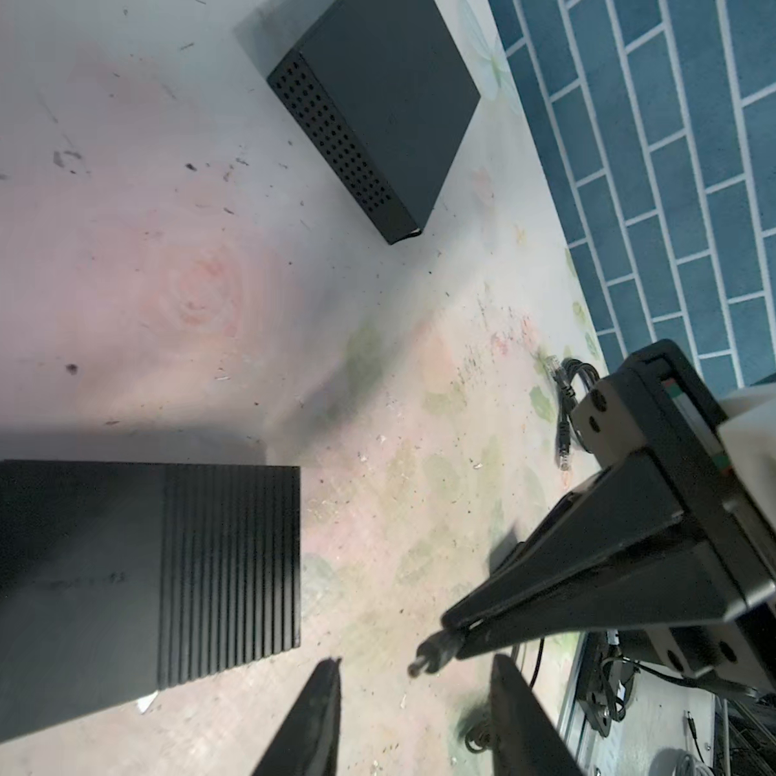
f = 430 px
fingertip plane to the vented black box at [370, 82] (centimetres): 23.2
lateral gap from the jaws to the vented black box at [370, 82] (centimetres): left 1.9
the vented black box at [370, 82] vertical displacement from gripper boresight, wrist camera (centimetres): up 13.7
